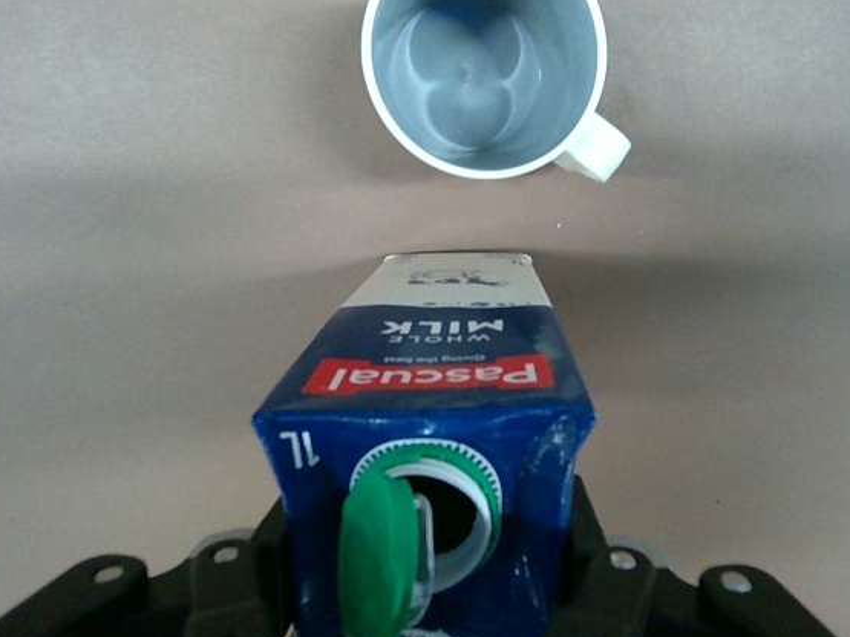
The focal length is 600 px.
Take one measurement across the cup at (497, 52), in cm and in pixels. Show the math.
True span ≈ 8.2 cm
Edges: (360, 52), (607, 52)
Apparent span = 607 − 360 = 247 px
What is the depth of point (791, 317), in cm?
33.6
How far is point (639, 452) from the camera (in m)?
0.353
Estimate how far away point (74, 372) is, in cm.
31.1
